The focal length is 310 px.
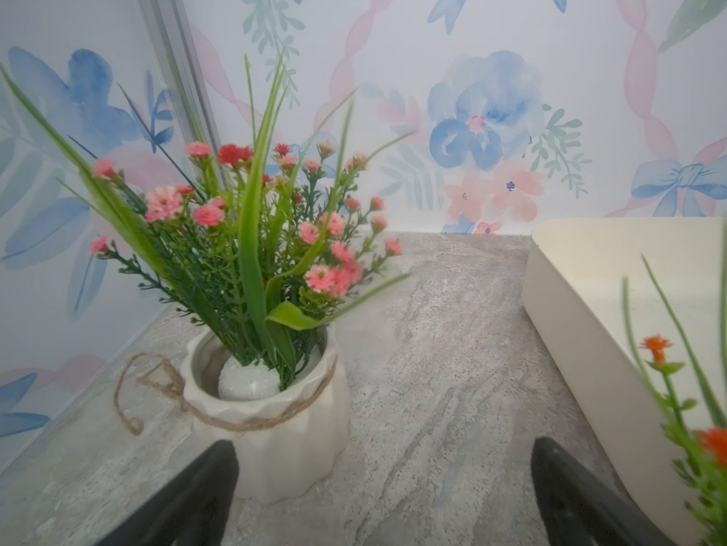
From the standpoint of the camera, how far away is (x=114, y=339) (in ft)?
1.169

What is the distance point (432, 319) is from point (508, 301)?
0.286 ft

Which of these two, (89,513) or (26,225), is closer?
(89,513)

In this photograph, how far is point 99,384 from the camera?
0.865 feet

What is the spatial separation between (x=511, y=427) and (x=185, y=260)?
21.7cm

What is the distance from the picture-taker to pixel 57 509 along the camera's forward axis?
189mm

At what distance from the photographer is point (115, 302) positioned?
0.359 metres

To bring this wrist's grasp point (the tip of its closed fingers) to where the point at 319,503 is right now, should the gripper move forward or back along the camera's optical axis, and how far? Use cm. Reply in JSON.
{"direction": "forward", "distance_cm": 8.5}

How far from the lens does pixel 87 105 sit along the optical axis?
1.087ft

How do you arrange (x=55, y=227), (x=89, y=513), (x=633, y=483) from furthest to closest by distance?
1. (x=55, y=227)
2. (x=89, y=513)
3. (x=633, y=483)

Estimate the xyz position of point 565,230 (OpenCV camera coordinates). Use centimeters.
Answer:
(19.5, -3.8, 28.0)

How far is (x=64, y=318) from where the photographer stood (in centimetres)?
30.9

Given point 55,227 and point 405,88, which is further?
point 405,88

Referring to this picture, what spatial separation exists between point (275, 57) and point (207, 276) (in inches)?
15.27

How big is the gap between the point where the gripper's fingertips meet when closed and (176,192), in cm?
10.5

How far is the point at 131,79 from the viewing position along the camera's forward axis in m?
0.377

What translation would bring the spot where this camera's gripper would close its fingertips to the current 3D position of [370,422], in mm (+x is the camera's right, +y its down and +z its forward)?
(-2, 48, 121)

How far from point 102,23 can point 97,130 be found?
10.8 cm

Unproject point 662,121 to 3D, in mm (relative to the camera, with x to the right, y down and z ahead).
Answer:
(391, -185, 373)

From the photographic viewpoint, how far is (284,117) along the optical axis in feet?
1.463

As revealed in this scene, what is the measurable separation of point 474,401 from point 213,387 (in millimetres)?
177

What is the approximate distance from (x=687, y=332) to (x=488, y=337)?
183 mm

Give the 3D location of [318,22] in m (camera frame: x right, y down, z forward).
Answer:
(-0.054, -0.290, 0.387)

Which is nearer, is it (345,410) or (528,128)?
(345,410)

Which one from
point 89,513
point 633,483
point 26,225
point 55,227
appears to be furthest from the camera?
point 55,227

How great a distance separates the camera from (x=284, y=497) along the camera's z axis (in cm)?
18.1

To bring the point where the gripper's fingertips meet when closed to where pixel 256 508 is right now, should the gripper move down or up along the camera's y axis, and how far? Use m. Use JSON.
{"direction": "down", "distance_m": 0.076}
